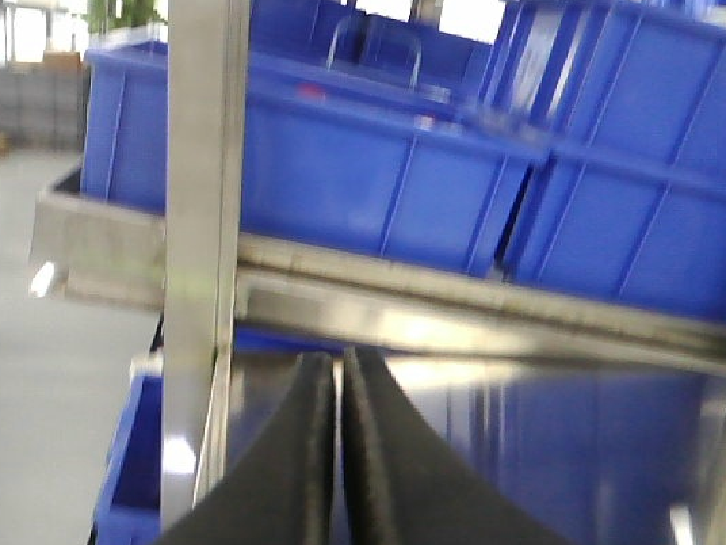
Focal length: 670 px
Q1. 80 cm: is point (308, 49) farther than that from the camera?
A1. yes

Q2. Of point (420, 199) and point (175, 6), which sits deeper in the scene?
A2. point (420, 199)

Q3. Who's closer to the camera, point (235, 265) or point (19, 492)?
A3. point (235, 265)

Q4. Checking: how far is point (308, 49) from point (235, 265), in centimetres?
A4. 114.1

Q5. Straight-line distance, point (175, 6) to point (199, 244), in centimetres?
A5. 20.7

